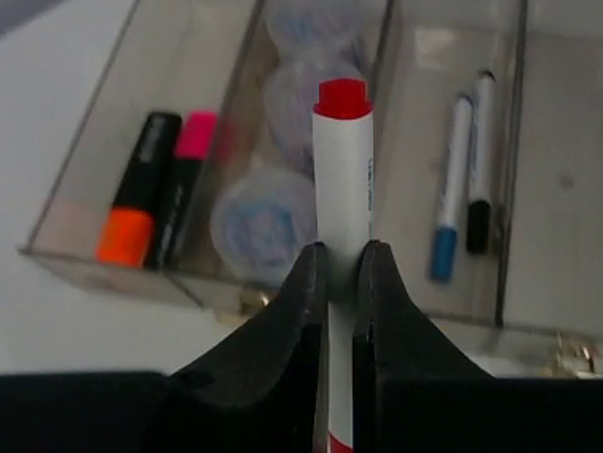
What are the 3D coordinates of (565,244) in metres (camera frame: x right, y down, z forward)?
(0.148, 0.011, 0.342)

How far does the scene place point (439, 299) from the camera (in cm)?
34.1

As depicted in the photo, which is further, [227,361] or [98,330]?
[98,330]

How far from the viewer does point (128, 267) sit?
327mm

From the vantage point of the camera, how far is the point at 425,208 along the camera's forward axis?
14.14 inches

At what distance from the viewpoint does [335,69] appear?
350 mm

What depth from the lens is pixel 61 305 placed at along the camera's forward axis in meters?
0.38

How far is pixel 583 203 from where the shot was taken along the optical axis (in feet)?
1.14

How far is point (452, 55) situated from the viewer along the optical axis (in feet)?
1.30

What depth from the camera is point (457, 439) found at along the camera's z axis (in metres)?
0.03

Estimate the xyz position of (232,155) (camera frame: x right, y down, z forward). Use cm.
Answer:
(-3.7, -3.9, 35.1)

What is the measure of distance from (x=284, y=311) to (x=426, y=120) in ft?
0.98

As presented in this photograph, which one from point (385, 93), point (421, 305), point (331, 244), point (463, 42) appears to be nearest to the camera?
point (331, 244)

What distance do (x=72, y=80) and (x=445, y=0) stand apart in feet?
0.84

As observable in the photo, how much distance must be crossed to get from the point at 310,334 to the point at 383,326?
0.036ft

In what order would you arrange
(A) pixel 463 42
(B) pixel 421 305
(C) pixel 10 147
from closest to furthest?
(B) pixel 421 305 < (A) pixel 463 42 < (C) pixel 10 147

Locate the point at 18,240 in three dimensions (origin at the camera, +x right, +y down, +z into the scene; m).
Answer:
(-0.169, 0.007, 0.400)

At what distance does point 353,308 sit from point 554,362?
0.23 m

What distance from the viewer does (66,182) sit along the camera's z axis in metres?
0.35

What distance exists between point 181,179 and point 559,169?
8.79 inches

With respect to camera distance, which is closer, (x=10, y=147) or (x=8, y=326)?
(x=8, y=326)

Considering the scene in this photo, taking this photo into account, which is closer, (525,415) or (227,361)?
(525,415)
